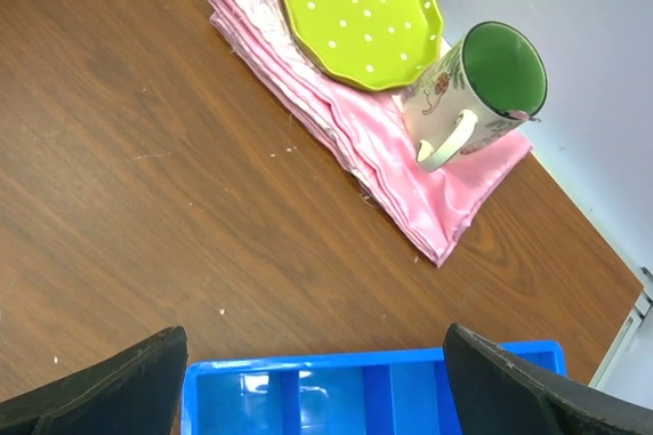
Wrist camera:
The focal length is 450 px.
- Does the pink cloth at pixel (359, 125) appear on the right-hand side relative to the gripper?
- Yes
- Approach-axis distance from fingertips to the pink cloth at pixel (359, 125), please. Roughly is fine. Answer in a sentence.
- In the pointing direction, the distance still to close between the jaws and the pink cloth at pixel (359, 125) is 34 cm.
